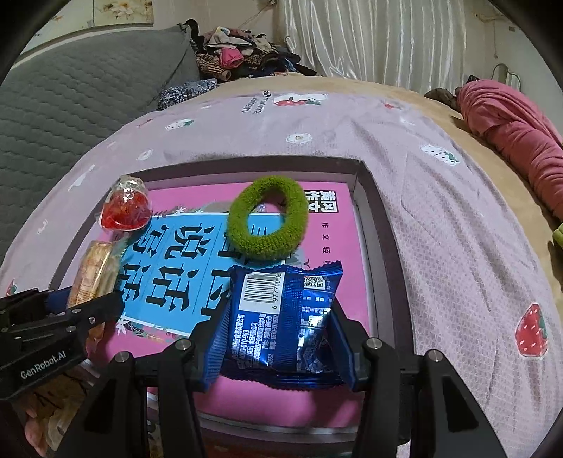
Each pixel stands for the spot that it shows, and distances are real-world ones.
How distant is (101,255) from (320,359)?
0.566ft

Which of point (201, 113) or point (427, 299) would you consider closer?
point (427, 299)

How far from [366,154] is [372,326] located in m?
0.213

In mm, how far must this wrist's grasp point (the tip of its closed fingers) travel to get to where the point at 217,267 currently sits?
60

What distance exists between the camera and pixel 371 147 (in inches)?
9.95

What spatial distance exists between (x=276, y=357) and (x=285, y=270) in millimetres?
48

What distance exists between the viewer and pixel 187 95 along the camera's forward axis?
785 mm

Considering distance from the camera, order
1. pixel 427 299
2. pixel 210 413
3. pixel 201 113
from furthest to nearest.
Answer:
pixel 201 113, pixel 427 299, pixel 210 413

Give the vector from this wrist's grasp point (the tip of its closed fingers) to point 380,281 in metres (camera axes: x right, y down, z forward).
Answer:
(0.066, -0.013, 0.004)

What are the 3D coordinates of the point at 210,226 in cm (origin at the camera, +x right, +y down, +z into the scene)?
(-6.2, -1.8, 18.7)

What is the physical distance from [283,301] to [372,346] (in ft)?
0.167

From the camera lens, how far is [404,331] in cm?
9.7

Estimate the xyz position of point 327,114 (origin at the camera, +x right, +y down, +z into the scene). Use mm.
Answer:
(93, -255, 355)

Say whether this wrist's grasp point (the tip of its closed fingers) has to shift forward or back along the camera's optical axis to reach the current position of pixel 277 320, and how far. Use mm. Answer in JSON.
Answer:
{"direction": "back", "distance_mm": 27}

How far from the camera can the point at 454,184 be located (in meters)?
0.205

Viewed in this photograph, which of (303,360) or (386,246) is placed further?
(386,246)

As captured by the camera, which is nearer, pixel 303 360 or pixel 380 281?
pixel 303 360

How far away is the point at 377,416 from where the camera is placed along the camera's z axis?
4.0 centimetres

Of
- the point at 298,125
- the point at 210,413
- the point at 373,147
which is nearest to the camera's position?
the point at 210,413

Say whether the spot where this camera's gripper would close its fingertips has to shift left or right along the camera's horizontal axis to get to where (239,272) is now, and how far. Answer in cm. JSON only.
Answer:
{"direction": "left", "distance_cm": 2.4}

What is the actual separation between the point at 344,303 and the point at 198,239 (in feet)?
0.420

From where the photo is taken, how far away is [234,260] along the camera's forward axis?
0.162 m

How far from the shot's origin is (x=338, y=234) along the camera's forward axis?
0.556 feet

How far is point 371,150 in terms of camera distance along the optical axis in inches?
9.71

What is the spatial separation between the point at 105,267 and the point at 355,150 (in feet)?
0.972

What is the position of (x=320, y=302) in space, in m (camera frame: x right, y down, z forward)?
(0.020, 0.028, 0.105)

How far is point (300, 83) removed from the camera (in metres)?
0.754
